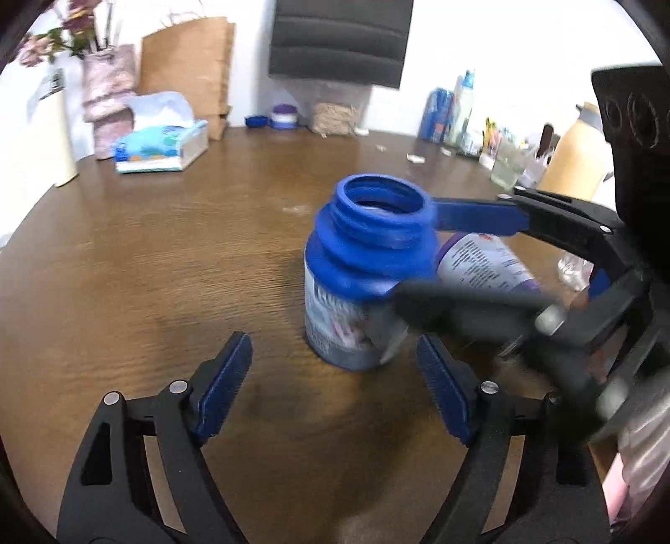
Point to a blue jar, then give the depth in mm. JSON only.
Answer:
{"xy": [364, 272], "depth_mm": 95}

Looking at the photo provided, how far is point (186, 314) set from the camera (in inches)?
6.12

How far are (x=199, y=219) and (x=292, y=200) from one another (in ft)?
0.34

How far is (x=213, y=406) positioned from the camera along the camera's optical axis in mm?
69

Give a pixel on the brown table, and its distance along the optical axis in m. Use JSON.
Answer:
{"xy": [167, 260], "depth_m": 0.186}

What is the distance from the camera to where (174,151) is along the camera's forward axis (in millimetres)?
274

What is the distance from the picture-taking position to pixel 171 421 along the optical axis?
5.4 centimetres

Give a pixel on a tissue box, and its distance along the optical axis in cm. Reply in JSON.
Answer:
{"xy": [161, 149], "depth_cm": 26.7}

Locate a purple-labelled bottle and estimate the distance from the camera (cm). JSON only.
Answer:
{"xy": [481, 260], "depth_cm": 15.6}

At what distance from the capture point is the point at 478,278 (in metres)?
0.15

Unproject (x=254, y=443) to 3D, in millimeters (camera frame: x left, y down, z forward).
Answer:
(42, 93, 108)

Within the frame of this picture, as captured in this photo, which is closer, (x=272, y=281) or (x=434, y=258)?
(x=434, y=258)

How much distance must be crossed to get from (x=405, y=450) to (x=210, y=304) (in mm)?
157

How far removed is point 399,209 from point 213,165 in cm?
31.1

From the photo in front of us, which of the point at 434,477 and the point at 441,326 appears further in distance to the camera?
the point at 434,477

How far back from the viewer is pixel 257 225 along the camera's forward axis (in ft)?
0.77

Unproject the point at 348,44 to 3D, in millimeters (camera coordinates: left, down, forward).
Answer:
(-26, -389, 327)

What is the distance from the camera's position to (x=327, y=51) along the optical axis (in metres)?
0.33

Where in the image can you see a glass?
[508, 165]

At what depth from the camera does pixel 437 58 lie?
470 mm

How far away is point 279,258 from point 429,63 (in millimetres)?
655
